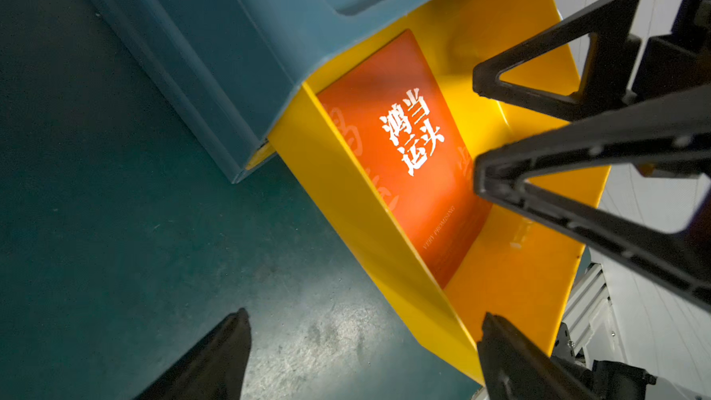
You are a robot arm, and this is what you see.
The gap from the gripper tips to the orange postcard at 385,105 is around 4.7in.
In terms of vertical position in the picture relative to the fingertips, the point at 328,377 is further down.
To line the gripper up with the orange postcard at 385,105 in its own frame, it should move 0.4in to the right and 2.1in up.
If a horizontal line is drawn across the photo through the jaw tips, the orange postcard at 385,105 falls above it.
